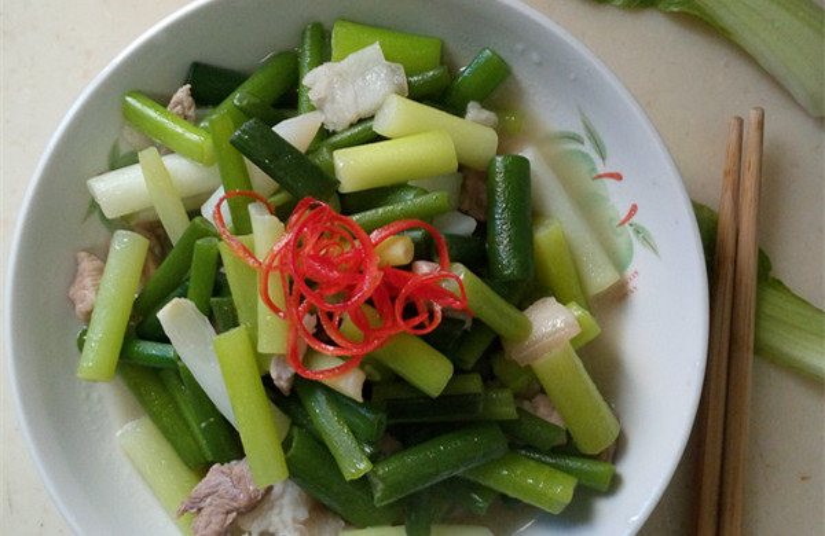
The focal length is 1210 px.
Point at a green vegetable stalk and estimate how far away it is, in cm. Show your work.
Location: (777, 312)
Edges: (695, 202), (824, 380)
Apparent size = √((824 − 695)² + (380 − 202)²) = 220 px
True size ≈ 7.5 cm
Depth = focal length × true size ÷ apparent size = 1210 × 7.5 ÷ 220 = 41.2 cm
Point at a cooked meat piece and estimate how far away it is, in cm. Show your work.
Location: (85, 285)
Edges: (81, 319), (90, 253)
Apparent size = √((90 − 81)² + (319 − 253)²) = 67 px
True size ≈ 2.1 cm
Depth = focal length × true size ÷ apparent size = 1210 × 2.1 ÷ 67 = 37.9 cm
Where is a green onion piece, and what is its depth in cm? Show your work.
Location: (250, 407)
Edges: (228, 331), (272, 483)
Apparent size = √((272 − 228)² + (483 − 331)²) = 158 px
True size ≈ 4.7 cm
Depth = focal length × true size ÷ apparent size = 1210 × 4.7 ÷ 158 = 36.0 cm
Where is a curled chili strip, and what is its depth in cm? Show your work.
Location: (345, 282)
Edges: (224, 241), (464, 307)
Apparent size = √((464 − 224)² + (307 − 241)²) = 249 px
True size ≈ 7.2 cm
Depth = focal length × true size ÷ apparent size = 1210 × 7.2 ÷ 249 = 35.0 cm
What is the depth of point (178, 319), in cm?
36.6
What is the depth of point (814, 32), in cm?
41.9
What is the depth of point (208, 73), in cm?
38.9
